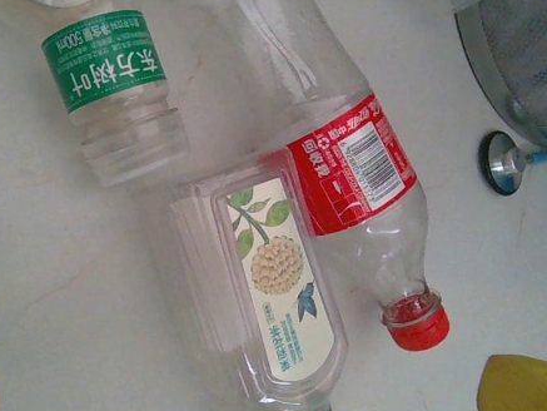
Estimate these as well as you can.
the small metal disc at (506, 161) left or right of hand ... Right.
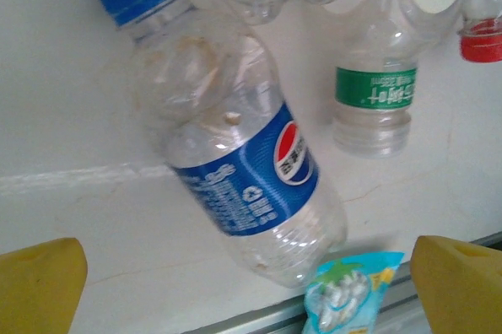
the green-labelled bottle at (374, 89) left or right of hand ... Right.
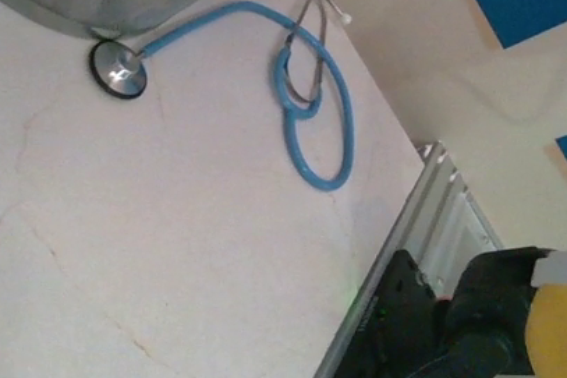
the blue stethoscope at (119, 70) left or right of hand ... Left.
